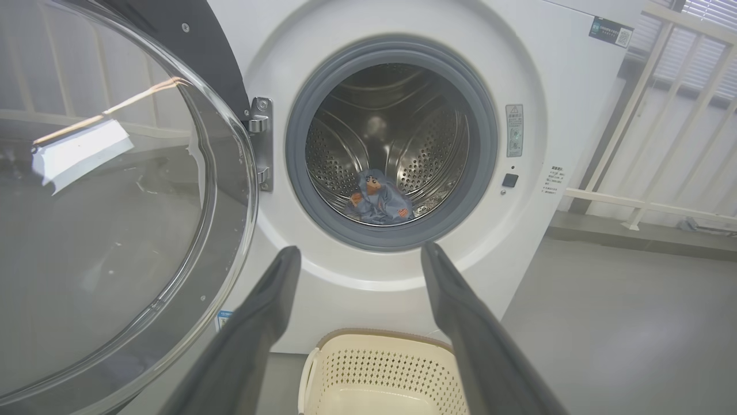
### i need the depth for the surface at column 570, row 100
Roughly is fine.
39 cm.

### whats closer to the camera the surface at column 225, row 107 or the surface at column 198, row 150
The surface at column 225, row 107.

### Can you measure the surface at column 198, row 150 to the surface at column 225, row 107? Roughly is fine.
8 cm.

### The surface at column 221, row 154 — depth? Roughly is fine.
27 cm.

### Please report the distance between the lens and the surface at column 669, row 378. Roughly is fine.
71 cm.

### I'd like the distance from the camera to the surface at column 179, row 218. Roughly is fine.
30 cm.

### How far away from the viewer does the surface at column 576, row 217 sit? Roughly is fine.
158 cm.

